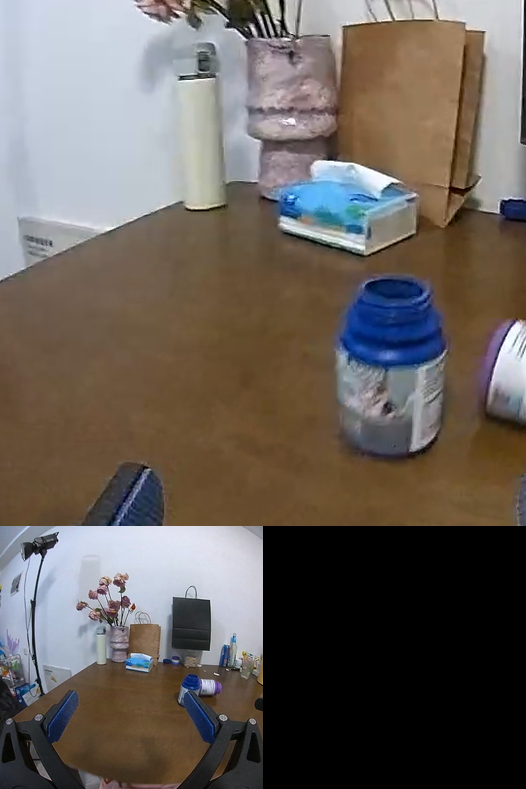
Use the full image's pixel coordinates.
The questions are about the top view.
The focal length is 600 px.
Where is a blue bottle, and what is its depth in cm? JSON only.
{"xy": [391, 370], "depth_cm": 32.9}
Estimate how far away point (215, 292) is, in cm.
58.5
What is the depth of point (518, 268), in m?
0.633
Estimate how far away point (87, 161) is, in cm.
120.0
